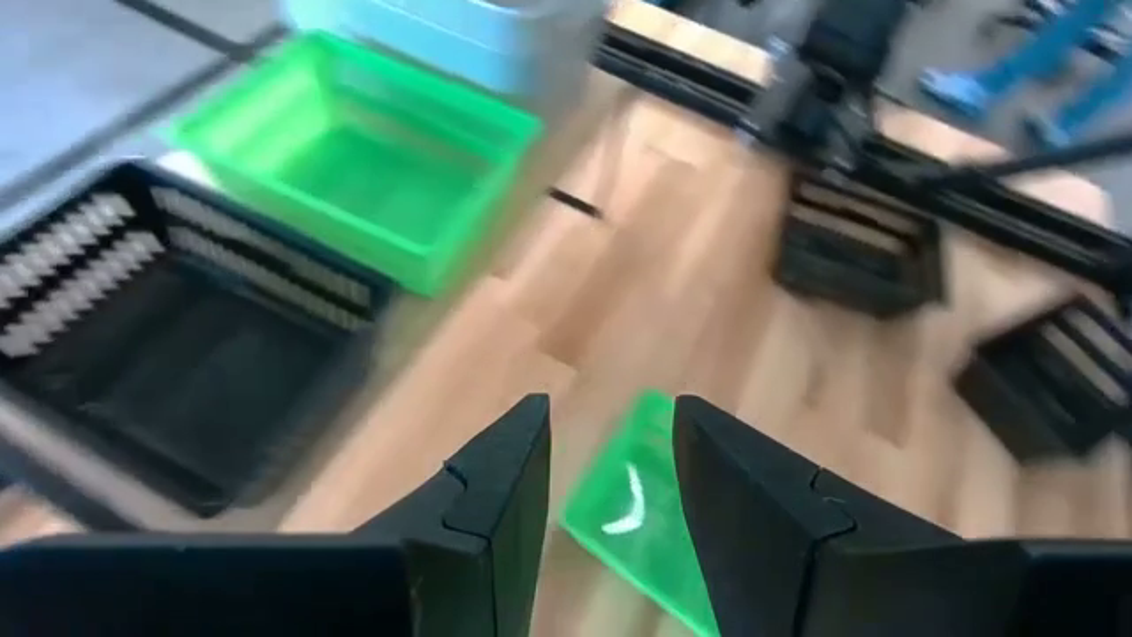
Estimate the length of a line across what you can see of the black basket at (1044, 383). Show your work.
Real size ≈ 12.0 cm
Edges: (1022, 322), (1087, 452)
Size in pixels = √((1087 − 1022)² + (452 − 322)²) = 145 px
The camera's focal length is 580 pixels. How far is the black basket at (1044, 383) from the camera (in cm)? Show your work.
Depth = focal length × real size / size in pixels = 580 × 12.0 / 145 = 48.0 cm
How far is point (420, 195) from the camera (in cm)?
34.7
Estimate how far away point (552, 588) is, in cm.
37.6
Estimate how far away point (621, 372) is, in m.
0.470
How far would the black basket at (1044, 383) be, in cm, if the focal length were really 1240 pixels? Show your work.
Depth = focal length × real size / size in pixels = 1240 × 12.0 / 145 = 102.6 cm
